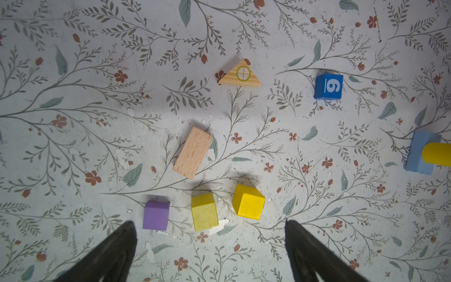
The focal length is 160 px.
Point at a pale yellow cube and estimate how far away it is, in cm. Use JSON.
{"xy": [204, 212], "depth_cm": 19.5}
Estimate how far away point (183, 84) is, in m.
0.209
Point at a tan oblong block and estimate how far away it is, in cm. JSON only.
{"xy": [192, 152], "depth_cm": 20.3}
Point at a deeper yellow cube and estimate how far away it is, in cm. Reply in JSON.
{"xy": [248, 202], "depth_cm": 20.0}
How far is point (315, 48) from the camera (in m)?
0.225
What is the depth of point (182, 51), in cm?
20.6
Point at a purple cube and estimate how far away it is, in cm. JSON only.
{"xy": [156, 216], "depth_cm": 20.3}
